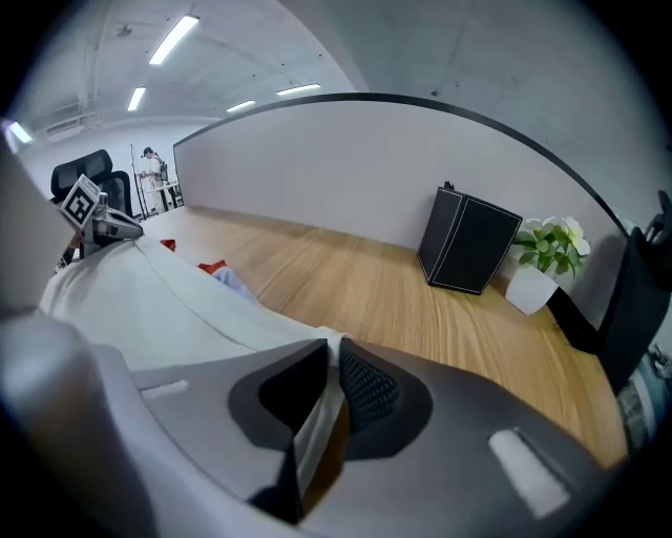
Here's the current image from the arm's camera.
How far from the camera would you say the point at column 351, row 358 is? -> In this image, the depth of the point at column 351, row 358 is roughly 8.7 cm.
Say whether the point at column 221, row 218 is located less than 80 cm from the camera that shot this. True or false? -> true
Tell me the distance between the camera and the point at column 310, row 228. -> From the look of it, the point at column 310, row 228 is 30.6 cm from the camera.
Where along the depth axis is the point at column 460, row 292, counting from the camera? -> In camera coordinates, the point at column 460, row 292 has a depth of 17.6 cm.
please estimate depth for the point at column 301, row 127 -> The camera is separated from the point at column 301, row 127 by 22.8 cm.
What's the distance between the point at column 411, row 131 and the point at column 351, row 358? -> Going straight from the point at column 411, row 131 to the point at column 351, row 358 covers 28.6 cm.
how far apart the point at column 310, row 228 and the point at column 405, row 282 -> The segment joining the point at column 310, row 228 and the point at column 405, row 282 has a length of 20.3 cm.
